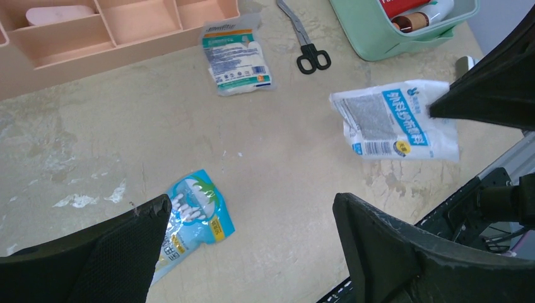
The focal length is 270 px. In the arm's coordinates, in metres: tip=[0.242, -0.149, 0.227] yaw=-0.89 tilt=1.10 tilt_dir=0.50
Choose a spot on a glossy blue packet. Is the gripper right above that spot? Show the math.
Glossy blue packet: pixel (192, 218)
Going straight down, the gripper lands at: (210, 210)
Offset right in the image ≈ -0.021 m
Offset up in the image ≈ -0.008 m
Image right, in the arm's axes = (cos(yaw), sin(yaw)) = (cos(-0.89), sin(-0.89)) = (0.629, -0.777)
Image up, in the arm's axes = (-sin(yaw), cos(yaw)) = (0.777, 0.629)
Move = offset right × image right + offset up × image up = -0.021 × (0.629, -0.777) + (-0.008) × (0.777, 0.629) = (-0.019, 0.011) m
New position = tip + move = (0.242, -0.149) + (-0.019, 0.011) = (0.223, -0.138) m
Distance to move = √((-0.019)² + 0.011²) = 0.022 m
Lined up (within 0.02 m)? 0.022 ≥ 0.02, so no
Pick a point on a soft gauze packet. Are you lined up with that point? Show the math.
Soft gauze packet: pixel (237, 57)
Going straight down, the gripper lands at: (210, 210)
Offset right in the image ≈ 0.026 m
Offset up in the image ≈ 0.215 m
Image right, in the arm's axes = (cos(yaw), sin(yaw)) = (cos(-0.89), sin(-0.89)) = (0.629, -0.777)
Image up, in the arm's axes = (-sin(yaw), cos(yaw)) = (0.777, 0.629)
Move = offset right × image right + offset up × image up = 0.026 × (0.629, -0.777) + 0.215 × (0.777, 0.629) = (0.183, 0.115) m
New position = tip + move = (0.242, -0.149) + (0.183, 0.115) = (0.425, -0.034) m
Distance to move = √(0.183² + 0.115²) = 0.216 m
Lined up (within 0.02 m)? 0.216 ≥ 0.02, so no
